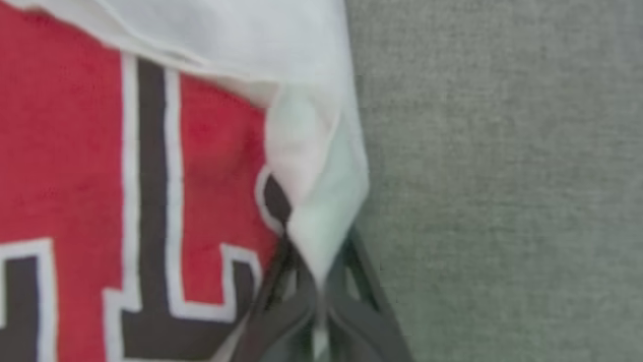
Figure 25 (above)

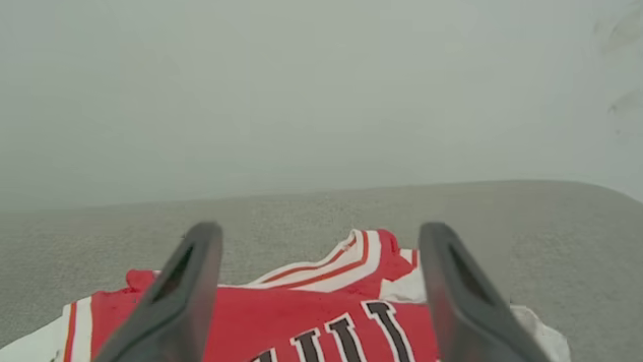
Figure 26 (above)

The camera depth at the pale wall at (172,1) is 21.2 inches.
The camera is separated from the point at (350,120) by 23.9 inches.
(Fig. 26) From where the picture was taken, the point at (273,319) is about 9.2 inches away.
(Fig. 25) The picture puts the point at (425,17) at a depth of 5.2 inches.
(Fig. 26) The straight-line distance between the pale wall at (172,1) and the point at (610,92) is 21.0 inches.
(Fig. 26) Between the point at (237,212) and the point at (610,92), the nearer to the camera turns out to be the point at (237,212).
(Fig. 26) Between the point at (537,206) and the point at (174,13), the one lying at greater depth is the point at (174,13).
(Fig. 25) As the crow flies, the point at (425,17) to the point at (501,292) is 2.8 inches.
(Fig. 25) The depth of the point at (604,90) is 5.2 inches.
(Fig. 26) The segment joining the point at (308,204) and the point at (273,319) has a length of 8.5 inches.
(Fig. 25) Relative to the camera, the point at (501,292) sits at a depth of 4.6 inches.
